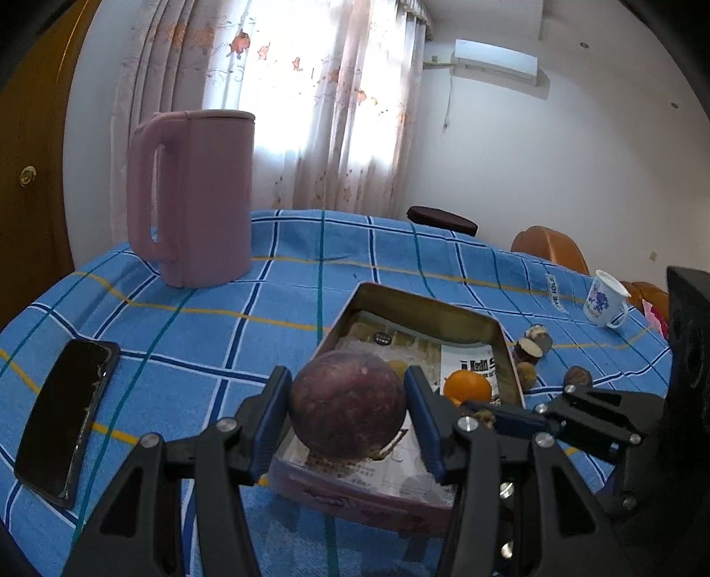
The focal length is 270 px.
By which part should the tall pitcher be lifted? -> By its side handle.
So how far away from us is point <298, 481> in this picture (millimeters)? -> 104
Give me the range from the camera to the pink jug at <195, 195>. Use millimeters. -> 249
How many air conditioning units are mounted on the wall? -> One.
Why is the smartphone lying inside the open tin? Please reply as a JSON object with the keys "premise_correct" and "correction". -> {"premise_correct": false, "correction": "The smartphone is not inside the tin; it is lying on the cloth to the left of the tin."}
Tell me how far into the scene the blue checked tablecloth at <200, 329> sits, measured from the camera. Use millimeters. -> 231
